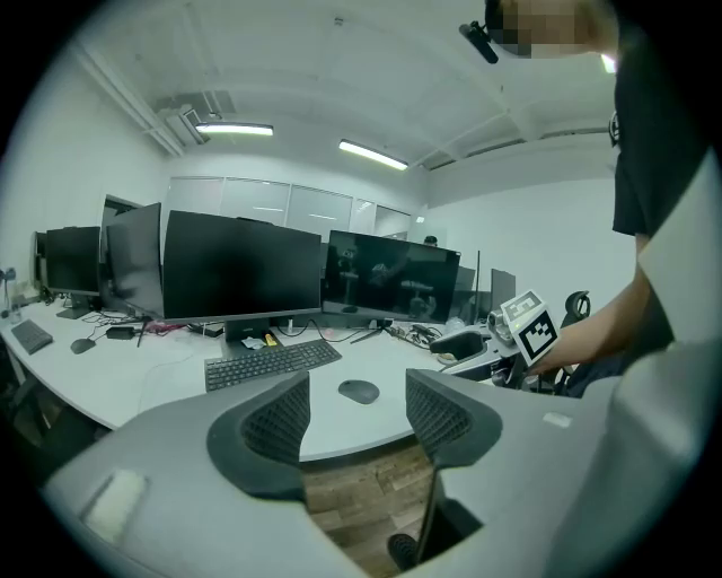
Please verify whether the lens is less than 20 centimetres from the mouse at [358, 393].
(A) Yes
(B) No
Answer:
B
Looking at this photo, is the spot at pixel [480, 191] farther from the camera than the spot at pixel [235, 322]?
(A) Yes
(B) No
Answer:
A
Pick the nearer of the spot at pixel [364, 430] and the spot at pixel [345, 203].
(A) the spot at pixel [345, 203]
(B) the spot at pixel [364, 430]
Answer:
B
How far back from the lens is the spot at pixel [282, 316]?
(A) 46.3 centimetres
(B) 71.8 centimetres
(C) 29.8 centimetres
(D) 111.4 centimetres
Answer:
B
